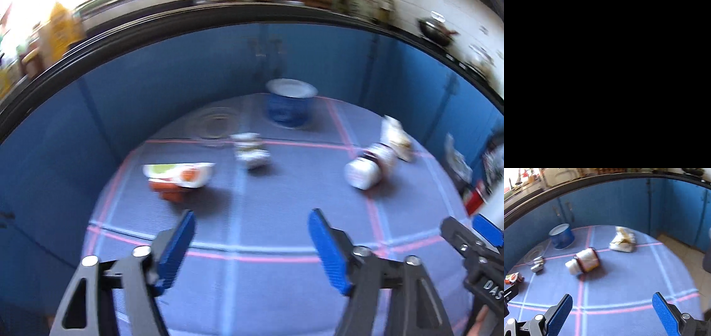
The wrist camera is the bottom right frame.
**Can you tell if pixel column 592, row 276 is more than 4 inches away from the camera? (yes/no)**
yes

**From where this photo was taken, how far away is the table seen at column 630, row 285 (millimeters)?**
approximately 199 millimeters

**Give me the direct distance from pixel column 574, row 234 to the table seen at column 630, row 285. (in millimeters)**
approximately 282 millimeters

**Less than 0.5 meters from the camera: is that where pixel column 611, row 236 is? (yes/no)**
yes

